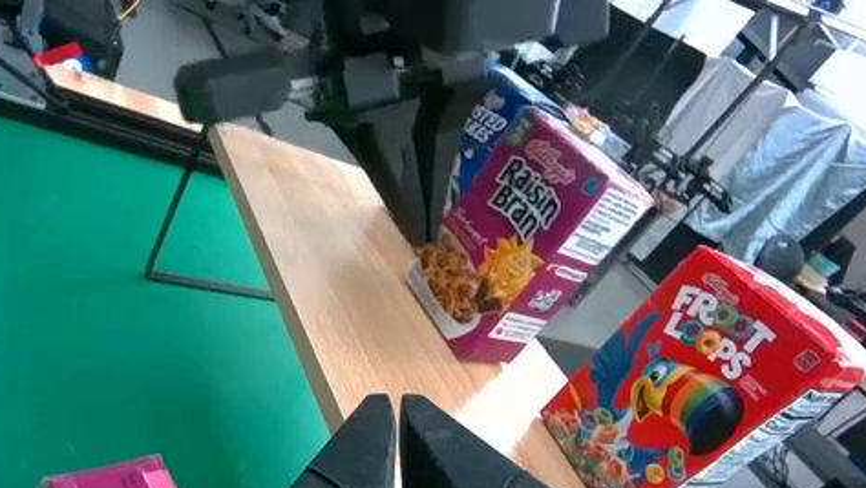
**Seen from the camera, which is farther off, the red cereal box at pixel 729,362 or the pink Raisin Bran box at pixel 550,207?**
pink Raisin Bran box

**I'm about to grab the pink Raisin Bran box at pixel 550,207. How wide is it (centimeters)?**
8.1

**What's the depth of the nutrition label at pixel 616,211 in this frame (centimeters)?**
28.7

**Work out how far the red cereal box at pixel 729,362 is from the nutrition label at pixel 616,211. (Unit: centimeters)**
8.7

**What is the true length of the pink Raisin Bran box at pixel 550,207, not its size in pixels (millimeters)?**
123

